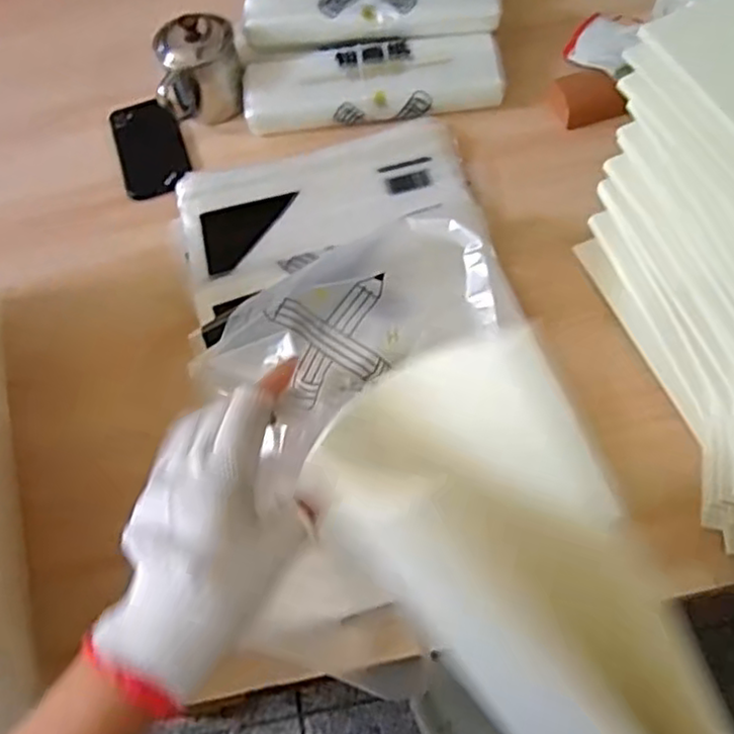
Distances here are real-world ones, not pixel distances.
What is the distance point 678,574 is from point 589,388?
168mm

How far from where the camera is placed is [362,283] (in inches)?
23.68

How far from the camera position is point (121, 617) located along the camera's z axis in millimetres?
346

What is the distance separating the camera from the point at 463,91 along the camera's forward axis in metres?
0.77

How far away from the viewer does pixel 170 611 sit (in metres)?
0.33

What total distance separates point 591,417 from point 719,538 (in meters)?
0.14

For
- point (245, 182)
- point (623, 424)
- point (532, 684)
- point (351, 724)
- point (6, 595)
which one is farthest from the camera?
point (351, 724)

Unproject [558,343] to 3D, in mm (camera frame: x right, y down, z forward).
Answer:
(181, -23, 657)

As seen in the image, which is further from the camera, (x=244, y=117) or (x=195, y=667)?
(x=244, y=117)

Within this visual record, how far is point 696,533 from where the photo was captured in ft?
1.84

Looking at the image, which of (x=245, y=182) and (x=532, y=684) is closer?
(x=532, y=684)

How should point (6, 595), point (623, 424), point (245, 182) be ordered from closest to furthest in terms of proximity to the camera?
1. point (6, 595)
2. point (623, 424)
3. point (245, 182)

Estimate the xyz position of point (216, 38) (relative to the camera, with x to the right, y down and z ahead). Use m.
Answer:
(-0.166, -0.367, 0.772)

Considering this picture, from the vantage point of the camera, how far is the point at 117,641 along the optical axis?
1.107 ft

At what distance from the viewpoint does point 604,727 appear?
313 millimetres

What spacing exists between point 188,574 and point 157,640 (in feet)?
0.10

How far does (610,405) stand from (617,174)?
201 mm

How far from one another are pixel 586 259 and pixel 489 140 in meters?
0.18

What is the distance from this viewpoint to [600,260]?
26.15 inches

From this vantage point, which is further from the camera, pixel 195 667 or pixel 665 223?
pixel 665 223

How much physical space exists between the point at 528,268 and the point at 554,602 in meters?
0.44

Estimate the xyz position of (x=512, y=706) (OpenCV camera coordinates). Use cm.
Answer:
(6.7, 15.3, 33.0)

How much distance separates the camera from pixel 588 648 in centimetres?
31.3
